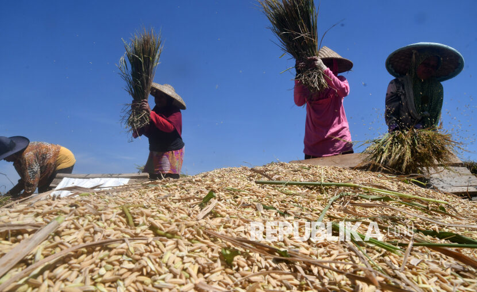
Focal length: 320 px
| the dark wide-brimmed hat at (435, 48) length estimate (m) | 0.65 |
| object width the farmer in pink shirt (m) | 0.38 |
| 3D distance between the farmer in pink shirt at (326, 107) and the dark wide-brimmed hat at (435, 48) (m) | 1.03 |
